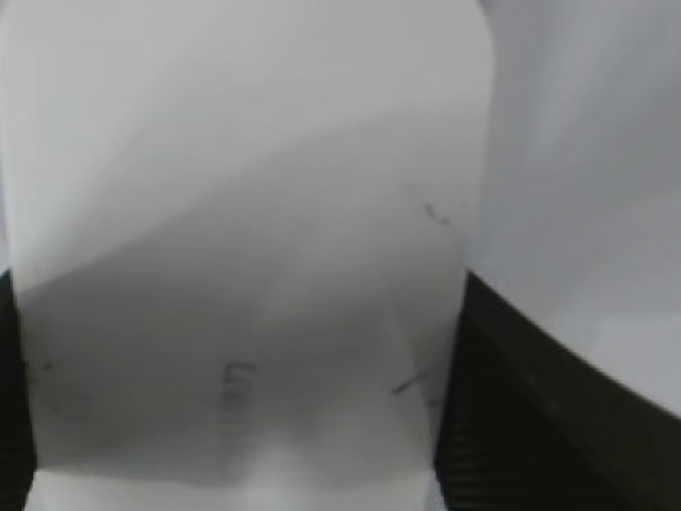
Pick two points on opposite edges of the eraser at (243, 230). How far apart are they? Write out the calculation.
Actual size ≈ 6.0 cm
Edge pixels: (7, 230), (467, 230)
Size in pixels = 467 − 7 = 460 px
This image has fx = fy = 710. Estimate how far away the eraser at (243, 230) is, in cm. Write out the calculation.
Distance = focal length × actual size / size in pixels = 710 × 6.0 / 460 = 9.3 cm
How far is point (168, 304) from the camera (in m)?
0.10
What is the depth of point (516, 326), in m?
0.09
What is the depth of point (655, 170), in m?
0.12
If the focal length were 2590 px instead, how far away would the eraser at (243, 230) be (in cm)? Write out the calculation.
Distance = focal length × actual size / size in pixels = 2590 × 6.0 / 460 = 33.8 cm
